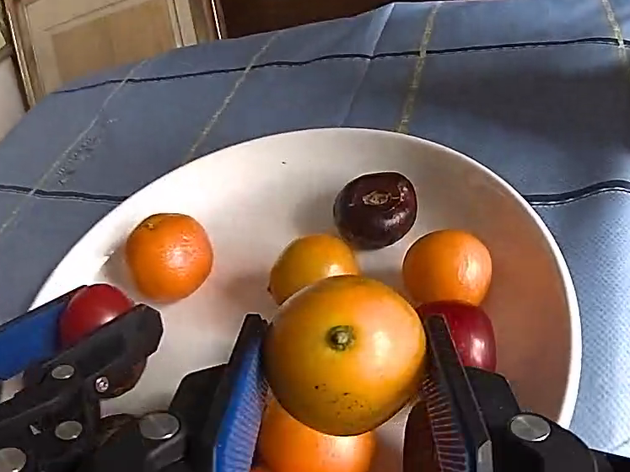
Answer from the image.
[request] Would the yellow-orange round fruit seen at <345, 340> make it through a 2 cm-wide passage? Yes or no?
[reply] no
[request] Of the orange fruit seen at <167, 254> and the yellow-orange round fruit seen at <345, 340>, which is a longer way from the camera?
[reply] The orange fruit is deeper.
